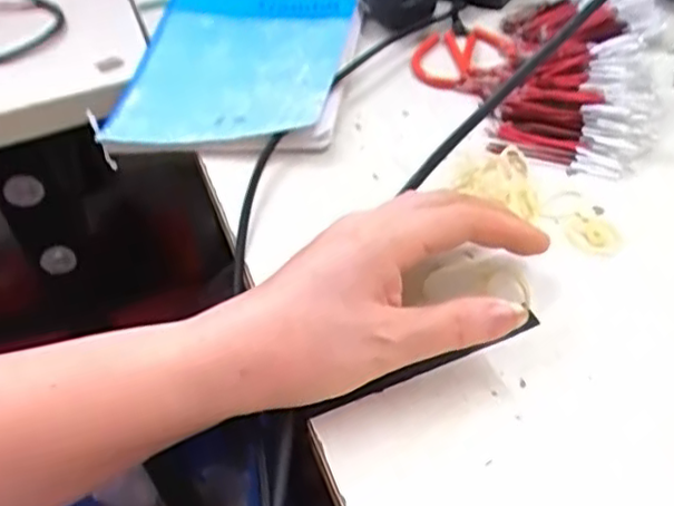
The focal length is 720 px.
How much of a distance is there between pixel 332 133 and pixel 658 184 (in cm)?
19.8

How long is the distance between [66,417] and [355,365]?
0.113 meters

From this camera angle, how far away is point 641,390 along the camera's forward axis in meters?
0.302

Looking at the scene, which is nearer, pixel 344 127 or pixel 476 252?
pixel 476 252

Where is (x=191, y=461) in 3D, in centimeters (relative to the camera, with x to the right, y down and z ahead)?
(-20.1, 28.9, 100.2)

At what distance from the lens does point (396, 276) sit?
293 millimetres

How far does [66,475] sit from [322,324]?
12.0 centimetres

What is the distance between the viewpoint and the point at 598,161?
0.411 meters

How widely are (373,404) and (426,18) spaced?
1.153 ft

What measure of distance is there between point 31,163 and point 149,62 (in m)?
0.143

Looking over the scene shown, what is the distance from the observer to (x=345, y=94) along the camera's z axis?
50.0cm

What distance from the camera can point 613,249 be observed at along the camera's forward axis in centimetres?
36.6

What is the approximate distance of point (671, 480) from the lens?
0.888 feet

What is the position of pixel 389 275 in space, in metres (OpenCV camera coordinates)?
(0.021, 0.009, 0.291)

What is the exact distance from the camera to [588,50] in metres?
0.444

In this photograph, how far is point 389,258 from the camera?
0.289 metres

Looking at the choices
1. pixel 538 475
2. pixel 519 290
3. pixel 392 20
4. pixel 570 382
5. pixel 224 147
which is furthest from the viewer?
pixel 392 20

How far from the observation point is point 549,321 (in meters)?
0.337

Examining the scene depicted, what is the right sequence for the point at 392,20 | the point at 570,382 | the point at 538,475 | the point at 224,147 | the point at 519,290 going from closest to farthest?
the point at 538,475
the point at 570,382
the point at 519,290
the point at 224,147
the point at 392,20

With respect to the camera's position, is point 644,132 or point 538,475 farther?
point 644,132

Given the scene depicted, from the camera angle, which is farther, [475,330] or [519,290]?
[519,290]

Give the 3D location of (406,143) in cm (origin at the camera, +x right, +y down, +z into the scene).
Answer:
(4.5, -7.2, 46.8)

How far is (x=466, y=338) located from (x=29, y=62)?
0.486 metres
